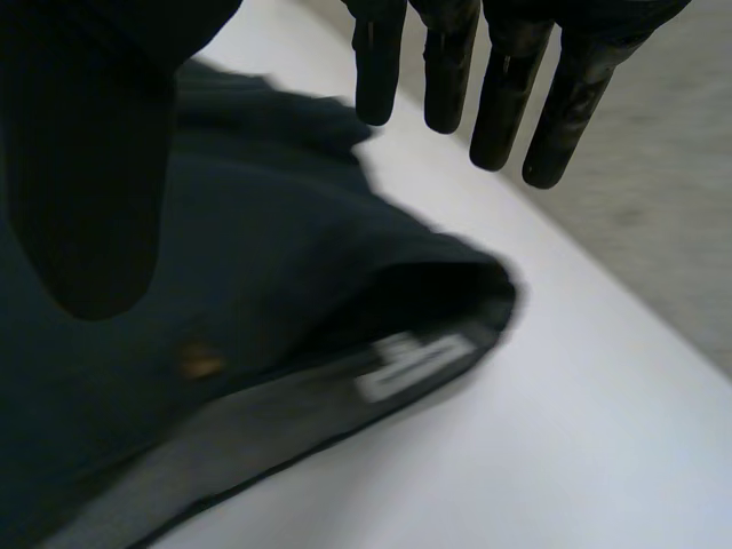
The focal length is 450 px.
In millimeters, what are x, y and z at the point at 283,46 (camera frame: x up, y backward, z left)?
(328, -655, 115)

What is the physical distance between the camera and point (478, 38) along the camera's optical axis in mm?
670

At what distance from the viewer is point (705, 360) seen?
55.2cm

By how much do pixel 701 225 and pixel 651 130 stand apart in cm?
13.0

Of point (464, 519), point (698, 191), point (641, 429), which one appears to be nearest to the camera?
point (464, 519)

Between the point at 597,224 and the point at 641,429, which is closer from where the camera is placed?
the point at 641,429

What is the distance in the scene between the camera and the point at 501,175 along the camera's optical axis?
687 millimetres

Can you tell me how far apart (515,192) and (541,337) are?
1.072 feet

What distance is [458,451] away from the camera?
0.862 ft

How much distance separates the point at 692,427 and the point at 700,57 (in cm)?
40.7

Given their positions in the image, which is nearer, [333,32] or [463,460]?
[463,460]

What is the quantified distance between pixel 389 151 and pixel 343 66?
0.844 ft

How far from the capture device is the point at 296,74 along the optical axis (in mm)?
596

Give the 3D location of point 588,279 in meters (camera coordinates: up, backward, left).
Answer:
(-0.011, -0.559, -0.282)

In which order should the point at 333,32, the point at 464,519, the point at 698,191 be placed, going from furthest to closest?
the point at 333,32 → the point at 698,191 → the point at 464,519

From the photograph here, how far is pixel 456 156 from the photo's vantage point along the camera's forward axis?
665mm

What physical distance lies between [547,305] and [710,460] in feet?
0.619

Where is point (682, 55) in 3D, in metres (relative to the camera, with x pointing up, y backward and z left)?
(0.251, -0.520, -0.373)

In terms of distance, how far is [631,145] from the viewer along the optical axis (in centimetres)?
56.9

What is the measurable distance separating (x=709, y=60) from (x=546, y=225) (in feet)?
0.831

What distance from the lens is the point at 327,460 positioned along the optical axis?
0.223 m

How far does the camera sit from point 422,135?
2.154 ft
